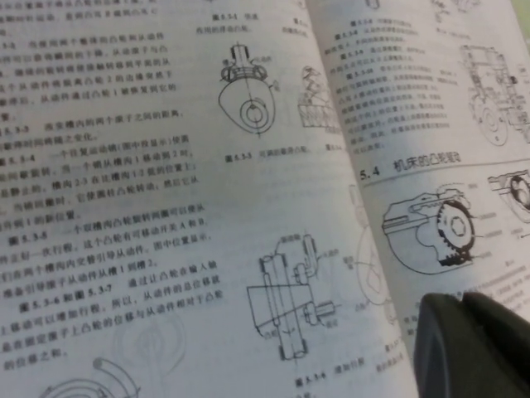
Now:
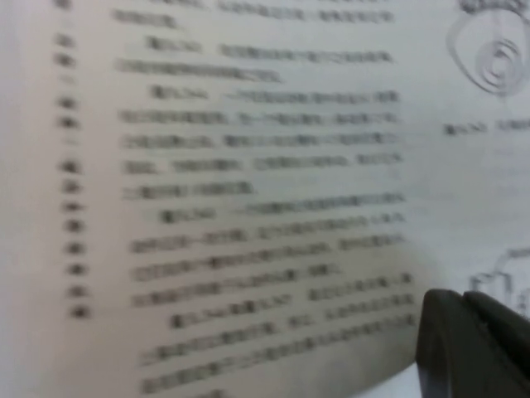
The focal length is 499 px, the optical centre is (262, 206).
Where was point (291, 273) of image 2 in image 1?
[114, 269]
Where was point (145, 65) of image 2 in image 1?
out of view
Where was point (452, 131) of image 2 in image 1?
[230, 159]
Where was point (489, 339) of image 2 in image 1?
on the gripper
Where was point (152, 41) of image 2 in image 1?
out of view
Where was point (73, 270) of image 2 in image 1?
out of view
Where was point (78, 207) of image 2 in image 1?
out of view
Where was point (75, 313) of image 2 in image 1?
out of view
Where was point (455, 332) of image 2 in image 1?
on the gripper
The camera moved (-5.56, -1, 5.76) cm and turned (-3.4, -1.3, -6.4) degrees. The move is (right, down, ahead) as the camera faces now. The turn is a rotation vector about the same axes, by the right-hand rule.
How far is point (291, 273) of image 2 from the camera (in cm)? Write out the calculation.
In image 1: (114, 269)
Lens distortion: small
Corrected for the turn = (114, 269) rotated by (3.4, 1.3, 6.4) degrees = (123, 223)
Disparity in x = 123 - 291 = -168 px
Pixels from centre = 123 - 262 = -139 px
Depth = (focal length * move right - pixels from centre * move ahead) / disparity = (499 * (-5.56) - (-139) * 5.76) / (-168) = (-2774.44 - (-800.64)) / (-168) = -1973.8 / (-168) = 11.7 cm
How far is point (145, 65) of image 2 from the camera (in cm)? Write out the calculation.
In image 1: out of view, so can't triangulate
Depth by eye ~ 11.4 cm
